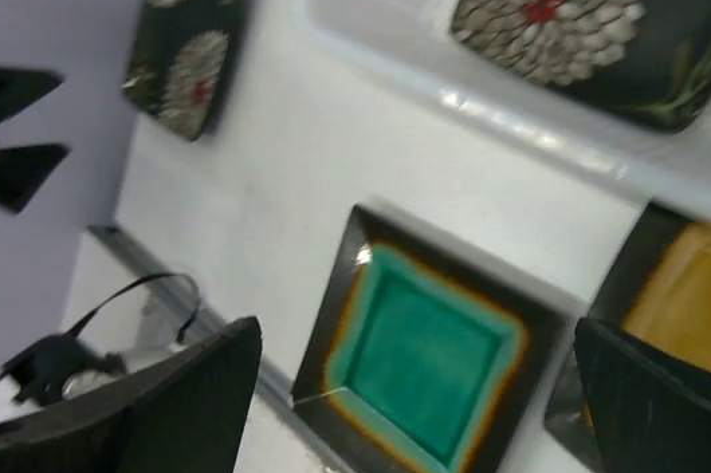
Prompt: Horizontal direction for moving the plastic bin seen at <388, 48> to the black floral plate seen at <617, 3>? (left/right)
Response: Right.

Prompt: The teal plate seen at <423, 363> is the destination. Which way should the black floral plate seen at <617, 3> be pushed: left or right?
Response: Left.

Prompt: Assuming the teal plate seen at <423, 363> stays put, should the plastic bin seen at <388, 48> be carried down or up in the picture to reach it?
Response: Down.

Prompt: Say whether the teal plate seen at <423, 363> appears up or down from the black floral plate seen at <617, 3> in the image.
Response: Down.

